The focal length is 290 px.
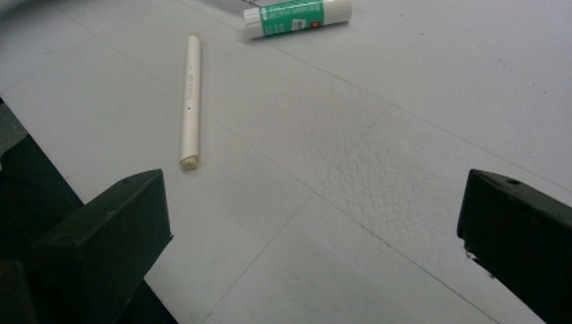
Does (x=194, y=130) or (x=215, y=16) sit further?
(x=215, y=16)

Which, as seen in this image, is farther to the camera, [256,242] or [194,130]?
[194,130]

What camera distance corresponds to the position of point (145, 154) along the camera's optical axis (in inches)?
8.84

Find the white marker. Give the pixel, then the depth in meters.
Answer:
[190, 101], 0.230 meters

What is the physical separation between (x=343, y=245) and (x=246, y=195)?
70mm

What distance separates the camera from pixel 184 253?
7.13 inches

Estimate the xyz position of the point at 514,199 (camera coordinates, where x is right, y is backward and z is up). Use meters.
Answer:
(0.056, -0.071, -0.009)

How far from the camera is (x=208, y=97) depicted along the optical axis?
0.246 meters

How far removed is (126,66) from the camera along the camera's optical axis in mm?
282

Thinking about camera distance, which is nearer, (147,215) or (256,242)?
(147,215)

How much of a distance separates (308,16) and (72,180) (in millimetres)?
235

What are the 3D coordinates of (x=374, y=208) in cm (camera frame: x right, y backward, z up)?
(5.5, -18.0, -2.8)

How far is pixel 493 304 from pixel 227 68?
0.250 meters

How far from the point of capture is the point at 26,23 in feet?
1.127

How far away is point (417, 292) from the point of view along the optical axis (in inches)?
6.06

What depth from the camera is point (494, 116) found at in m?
0.203

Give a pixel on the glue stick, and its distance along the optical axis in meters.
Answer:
(297,16), 0.259 meters

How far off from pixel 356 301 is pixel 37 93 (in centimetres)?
33.2

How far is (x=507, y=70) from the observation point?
223 millimetres
